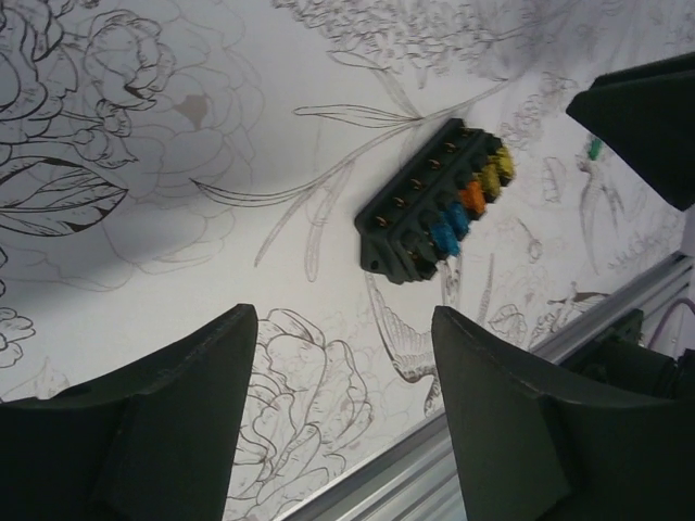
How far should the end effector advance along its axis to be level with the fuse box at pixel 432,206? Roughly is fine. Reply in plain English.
Only counting the approach direction, the fuse box at pixel 432,206 is forward of the fingertip plane by 8 centimeters.

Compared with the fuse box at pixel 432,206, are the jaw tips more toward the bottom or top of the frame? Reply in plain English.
The jaw tips are closer to the bottom edge than the fuse box at pixel 432,206.

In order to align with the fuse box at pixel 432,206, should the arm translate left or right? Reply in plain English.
The fuse box at pixel 432,206 is positioned to the gripper's right.

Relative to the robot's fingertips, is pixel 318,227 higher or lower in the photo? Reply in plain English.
Pixel 318,227 is higher in the photo.

